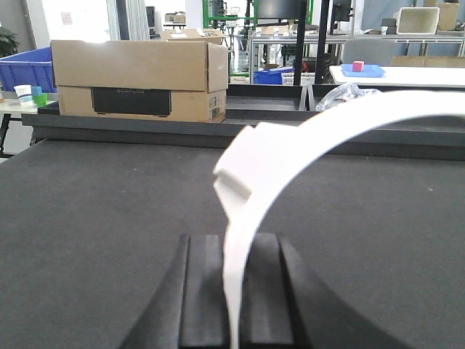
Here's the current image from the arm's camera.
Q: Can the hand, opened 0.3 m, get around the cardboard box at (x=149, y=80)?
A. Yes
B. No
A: A. Yes
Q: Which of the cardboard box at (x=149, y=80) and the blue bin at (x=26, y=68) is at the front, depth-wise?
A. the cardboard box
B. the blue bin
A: A. the cardboard box
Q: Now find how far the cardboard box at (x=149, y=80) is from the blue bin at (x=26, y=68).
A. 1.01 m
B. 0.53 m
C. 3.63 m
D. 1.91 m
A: A. 1.01 m
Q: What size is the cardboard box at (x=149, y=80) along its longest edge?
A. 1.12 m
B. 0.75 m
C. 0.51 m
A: C. 0.51 m
